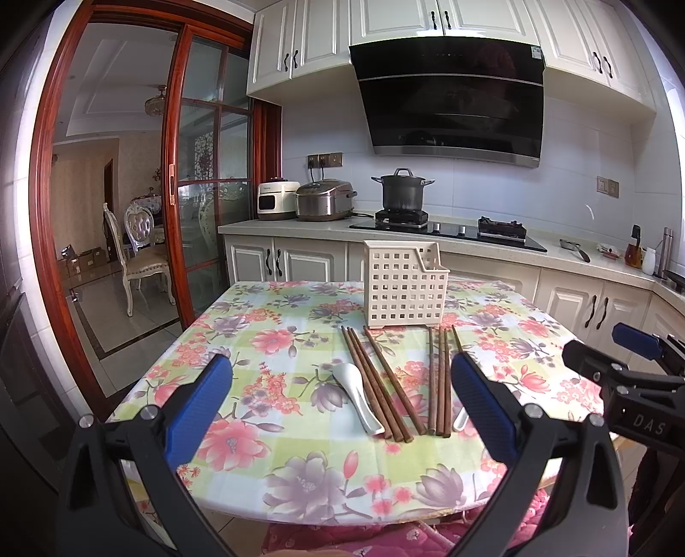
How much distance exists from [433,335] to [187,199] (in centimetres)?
144.8

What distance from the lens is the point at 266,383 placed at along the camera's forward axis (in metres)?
0.33

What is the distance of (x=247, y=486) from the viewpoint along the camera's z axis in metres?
0.18

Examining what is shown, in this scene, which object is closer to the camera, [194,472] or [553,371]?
[194,472]

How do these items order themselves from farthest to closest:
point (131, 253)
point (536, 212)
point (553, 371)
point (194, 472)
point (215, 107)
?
1. point (131, 253)
2. point (215, 107)
3. point (536, 212)
4. point (553, 371)
5. point (194, 472)

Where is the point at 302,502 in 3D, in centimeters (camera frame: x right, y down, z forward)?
(-3.5, 19.7, 17.3)

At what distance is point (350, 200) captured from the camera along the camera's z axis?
1.40 metres

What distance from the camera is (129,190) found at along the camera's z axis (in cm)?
338.3

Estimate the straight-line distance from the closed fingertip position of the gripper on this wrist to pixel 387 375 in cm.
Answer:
25.0

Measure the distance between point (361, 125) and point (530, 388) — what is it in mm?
1579

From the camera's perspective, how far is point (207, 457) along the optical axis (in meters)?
0.20

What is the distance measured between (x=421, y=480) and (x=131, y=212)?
3.66 meters

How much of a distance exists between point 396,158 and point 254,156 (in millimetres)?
966

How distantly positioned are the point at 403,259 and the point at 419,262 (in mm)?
29

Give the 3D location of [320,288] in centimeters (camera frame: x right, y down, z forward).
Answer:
(-5.4, 1.5, 67.5)

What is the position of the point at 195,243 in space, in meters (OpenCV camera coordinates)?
(-0.871, -0.235, 1.398)

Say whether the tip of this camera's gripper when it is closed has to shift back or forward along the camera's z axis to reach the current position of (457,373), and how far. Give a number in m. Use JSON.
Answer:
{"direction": "back", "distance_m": 0.027}

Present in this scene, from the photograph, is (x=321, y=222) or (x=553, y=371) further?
(x=321, y=222)

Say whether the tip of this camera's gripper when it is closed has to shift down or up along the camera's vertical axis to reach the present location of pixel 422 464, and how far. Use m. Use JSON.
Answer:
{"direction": "down", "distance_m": 0.148}

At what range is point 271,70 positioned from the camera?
3.750 ft

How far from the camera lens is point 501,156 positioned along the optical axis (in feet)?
3.39

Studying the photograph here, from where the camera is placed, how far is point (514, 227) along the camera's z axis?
0.91m

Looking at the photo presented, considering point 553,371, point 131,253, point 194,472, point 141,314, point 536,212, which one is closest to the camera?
point 194,472

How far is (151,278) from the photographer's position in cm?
283.6

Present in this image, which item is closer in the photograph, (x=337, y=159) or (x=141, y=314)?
(x=337, y=159)

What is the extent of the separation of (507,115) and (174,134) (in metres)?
1.66

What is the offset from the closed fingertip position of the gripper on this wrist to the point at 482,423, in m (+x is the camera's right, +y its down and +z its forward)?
(0.051, 0.016, -0.055)
